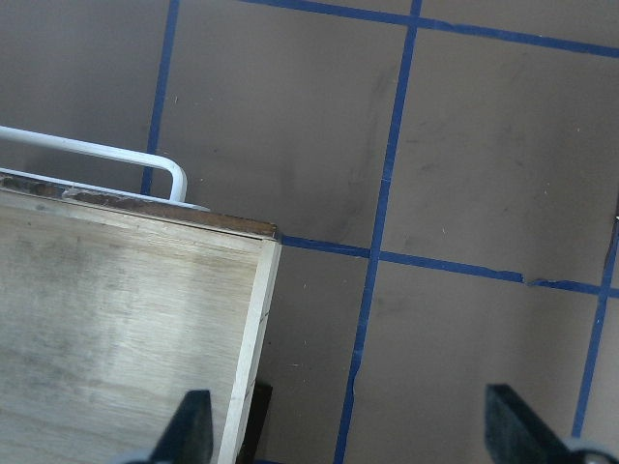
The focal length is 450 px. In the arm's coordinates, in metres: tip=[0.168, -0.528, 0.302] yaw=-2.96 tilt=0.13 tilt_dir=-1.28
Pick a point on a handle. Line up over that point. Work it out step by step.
Handle: at (12, 134)
Going straight down, the gripper lands at: (330, 295)
Gap right in the image ≈ -0.228 m
Gap up in the image ≈ 0.135 m
Image right, in the arm's axes = (cos(yaw), sin(yaw)) = (cos(-2.96), sin(-2.96)) = (-0.984, -0.181)
Image up, in the arm's axes = (-sin(yaw), cos(yaw)) = (0.181, -0.984)
Move = gap right · image right + gap up · image up = -0.228 · (-0.984, -0.181) + 0.135 · (0.181, -0.984) = (0.249, -0.092) m
Target = tip + move = (0.168, -0.528) + (0.249, -0.092) = (0.417, -0.620) m
Length of the move = √(0.249² + (-0.092)²) = 0.265 m
Lined up before moving (within 0.02 m)? 0.265 ≥ 0.02, so no
